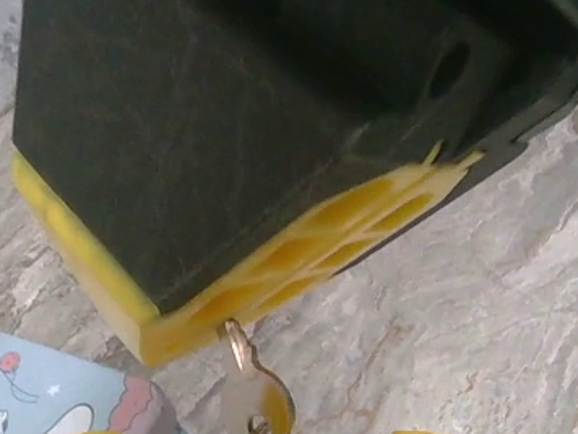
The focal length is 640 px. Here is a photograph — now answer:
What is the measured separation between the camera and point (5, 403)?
0.27m

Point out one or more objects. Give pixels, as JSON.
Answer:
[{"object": "small silver key", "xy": [254, 395]}]

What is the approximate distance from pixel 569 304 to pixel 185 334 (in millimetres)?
283

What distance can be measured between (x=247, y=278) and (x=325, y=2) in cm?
3.4

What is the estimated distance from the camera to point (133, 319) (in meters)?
0.08

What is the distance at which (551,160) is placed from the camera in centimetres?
40.0

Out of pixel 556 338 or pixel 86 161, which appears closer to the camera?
pixel 86 161

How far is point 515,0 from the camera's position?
0.08 m

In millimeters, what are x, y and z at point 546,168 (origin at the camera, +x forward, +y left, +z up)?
(397, -154, 29)

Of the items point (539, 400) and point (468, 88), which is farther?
point (539, 400)

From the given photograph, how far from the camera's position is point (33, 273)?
0.47 metres

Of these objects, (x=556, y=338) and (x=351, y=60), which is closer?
(x=351, y=60)

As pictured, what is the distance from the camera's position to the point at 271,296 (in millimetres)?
96

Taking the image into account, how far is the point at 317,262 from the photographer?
0.308ft

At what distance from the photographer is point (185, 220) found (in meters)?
0.07

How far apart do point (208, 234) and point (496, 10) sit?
0.04m

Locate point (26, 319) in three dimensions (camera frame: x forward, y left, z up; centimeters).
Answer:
(43.3, 18.5, -7.2)
